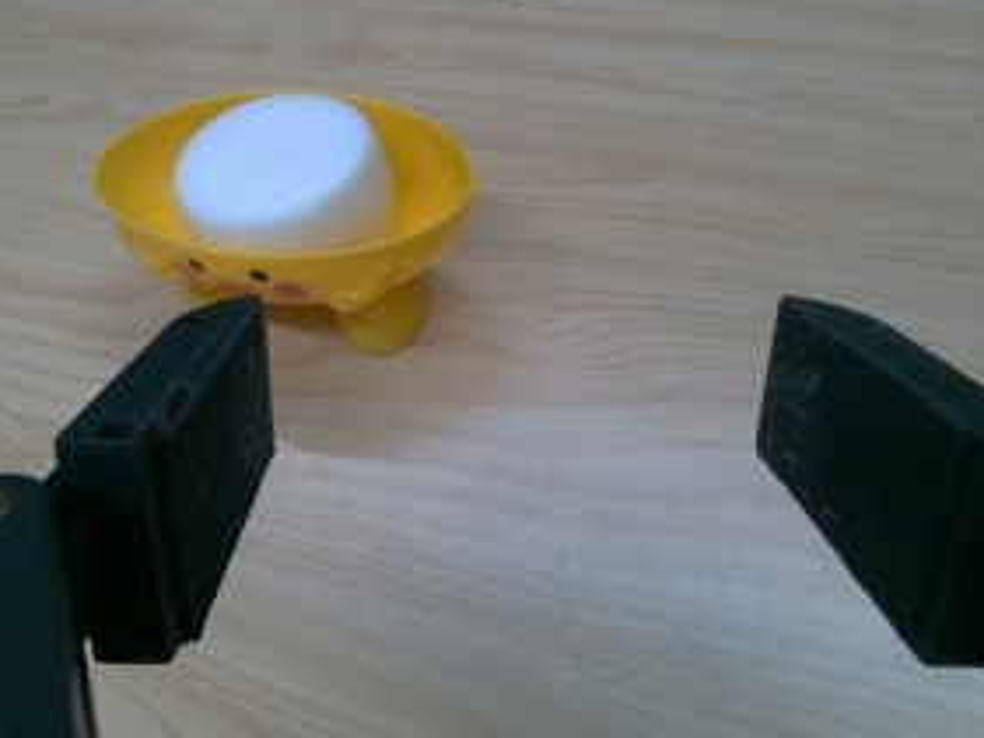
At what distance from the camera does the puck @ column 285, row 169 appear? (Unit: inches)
The puck @ column 285, row 169 is at a depth of 8.8 inches.

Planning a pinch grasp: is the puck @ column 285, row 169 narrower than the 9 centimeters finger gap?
Yes.

